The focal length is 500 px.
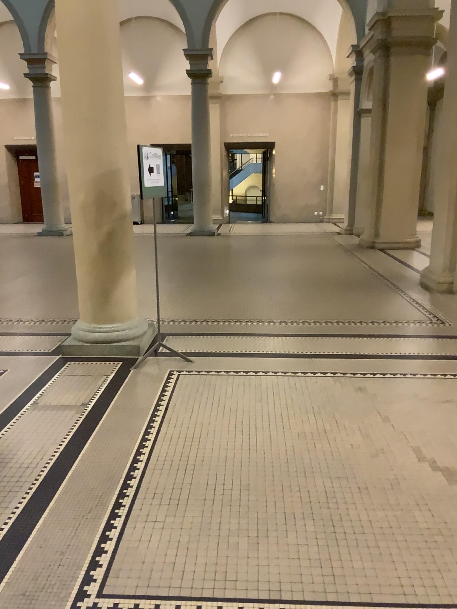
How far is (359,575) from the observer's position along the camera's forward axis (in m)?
2.04

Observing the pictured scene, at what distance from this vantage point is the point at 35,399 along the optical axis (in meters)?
3.65

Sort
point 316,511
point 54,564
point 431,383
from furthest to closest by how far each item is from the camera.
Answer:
1. point 431,383
2. point 316,511
3. point 54,564

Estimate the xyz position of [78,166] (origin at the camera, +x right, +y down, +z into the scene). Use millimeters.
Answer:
(-1258, -1109, 4262)

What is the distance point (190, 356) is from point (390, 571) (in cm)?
262

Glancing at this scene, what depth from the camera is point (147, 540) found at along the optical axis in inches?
88.7

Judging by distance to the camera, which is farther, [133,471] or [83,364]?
[83,364]

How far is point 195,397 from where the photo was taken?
368cm

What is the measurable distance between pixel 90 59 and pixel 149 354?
250 centimetres

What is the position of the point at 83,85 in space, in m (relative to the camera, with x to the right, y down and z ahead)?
(-1.18, -1.73, 4.12)

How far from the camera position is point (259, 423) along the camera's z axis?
3291mm

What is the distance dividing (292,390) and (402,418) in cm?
82

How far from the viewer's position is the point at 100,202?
437 centimetres

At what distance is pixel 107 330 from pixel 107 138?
1.71m

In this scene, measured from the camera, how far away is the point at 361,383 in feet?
12.8

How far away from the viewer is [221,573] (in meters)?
2.06

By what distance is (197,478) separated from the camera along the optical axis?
270cm

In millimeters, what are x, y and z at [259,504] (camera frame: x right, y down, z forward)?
(157, 1016, 2482)

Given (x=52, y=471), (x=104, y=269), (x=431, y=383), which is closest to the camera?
(x=52, y=471)

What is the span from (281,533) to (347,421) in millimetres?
1182

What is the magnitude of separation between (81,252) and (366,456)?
2883 millimetres

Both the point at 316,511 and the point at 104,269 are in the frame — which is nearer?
the point at 316,511

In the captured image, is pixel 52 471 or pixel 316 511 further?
pixel 52 471
